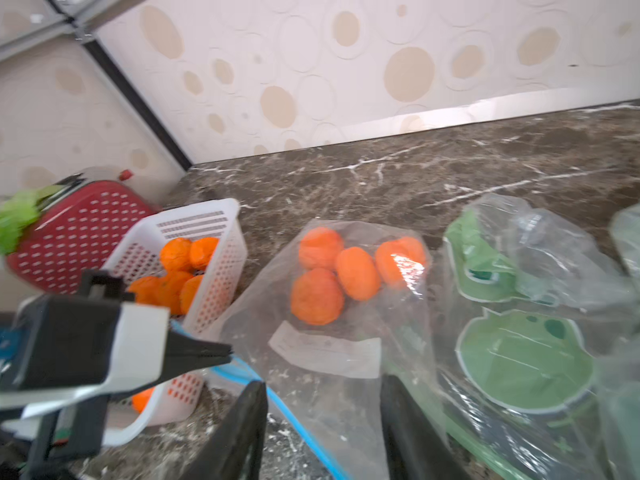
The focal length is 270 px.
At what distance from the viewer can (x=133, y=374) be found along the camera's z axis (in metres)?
0.109

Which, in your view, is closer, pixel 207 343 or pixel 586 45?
pixel 207 343

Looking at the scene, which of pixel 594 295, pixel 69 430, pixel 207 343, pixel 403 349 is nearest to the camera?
pixel 69 430

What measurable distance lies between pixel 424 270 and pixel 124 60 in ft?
3.037

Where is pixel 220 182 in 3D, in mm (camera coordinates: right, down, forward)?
(-287, -154, 777)

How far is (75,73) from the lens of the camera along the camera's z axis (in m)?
0.694

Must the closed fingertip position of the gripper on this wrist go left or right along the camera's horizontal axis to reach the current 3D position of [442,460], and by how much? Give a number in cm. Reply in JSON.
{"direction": "right", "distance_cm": 2.6}

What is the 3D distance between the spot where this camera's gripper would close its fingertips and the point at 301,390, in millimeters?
286

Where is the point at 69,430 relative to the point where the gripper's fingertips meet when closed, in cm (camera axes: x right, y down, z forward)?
(-13.5, 4.4, 5.0)

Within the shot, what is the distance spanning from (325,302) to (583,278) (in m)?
0.278

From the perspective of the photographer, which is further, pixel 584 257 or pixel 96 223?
pixel 96 223

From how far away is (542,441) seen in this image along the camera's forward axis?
0.797 feet

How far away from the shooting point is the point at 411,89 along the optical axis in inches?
23.36

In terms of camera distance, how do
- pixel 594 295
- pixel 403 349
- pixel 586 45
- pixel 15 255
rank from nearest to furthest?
pixel 594 295
pixel 403 349
pixel 586 45
pixel 15 255

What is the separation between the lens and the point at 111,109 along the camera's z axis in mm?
772

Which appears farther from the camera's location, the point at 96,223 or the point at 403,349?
the point at 96,223

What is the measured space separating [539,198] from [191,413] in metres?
0.579

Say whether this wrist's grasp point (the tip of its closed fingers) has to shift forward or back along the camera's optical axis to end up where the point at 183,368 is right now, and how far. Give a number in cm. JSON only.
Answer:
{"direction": "forward", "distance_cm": 9.2}

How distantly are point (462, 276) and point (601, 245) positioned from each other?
17.0 cm

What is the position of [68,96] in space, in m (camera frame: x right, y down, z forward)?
(-0.638, -0.340, 0.686)

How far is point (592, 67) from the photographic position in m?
0.468

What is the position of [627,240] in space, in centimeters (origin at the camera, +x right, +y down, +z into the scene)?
(27.5, 0.0, 23.6)

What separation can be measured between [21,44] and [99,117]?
0.180 m

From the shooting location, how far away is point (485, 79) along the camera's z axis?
1.757ft

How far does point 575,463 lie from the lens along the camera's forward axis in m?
0.229

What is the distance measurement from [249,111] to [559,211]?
723mm

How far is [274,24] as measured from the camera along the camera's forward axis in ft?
1.893
